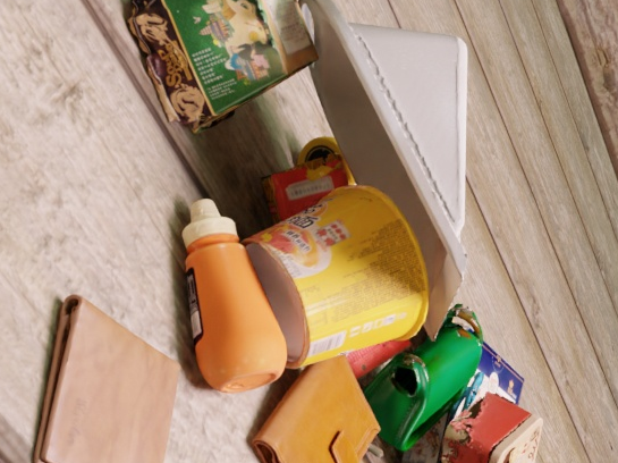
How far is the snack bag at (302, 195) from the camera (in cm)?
96.7
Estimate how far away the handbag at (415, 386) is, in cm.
100.5
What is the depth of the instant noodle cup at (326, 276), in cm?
83.8
